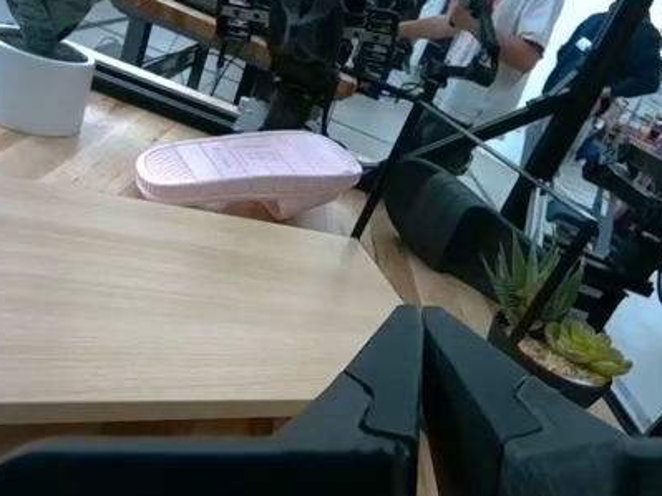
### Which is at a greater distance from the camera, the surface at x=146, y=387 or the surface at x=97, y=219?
The surface at x=97, y=219.

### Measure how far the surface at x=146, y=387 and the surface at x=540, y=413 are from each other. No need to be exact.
22 centimetres.

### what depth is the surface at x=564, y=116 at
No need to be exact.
72 centimetres.

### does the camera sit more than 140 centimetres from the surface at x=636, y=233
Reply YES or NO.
NO.

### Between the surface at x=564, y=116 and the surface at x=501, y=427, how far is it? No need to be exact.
76 centimetres.

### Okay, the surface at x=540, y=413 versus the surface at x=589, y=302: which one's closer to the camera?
The surface at x=540, y=413.

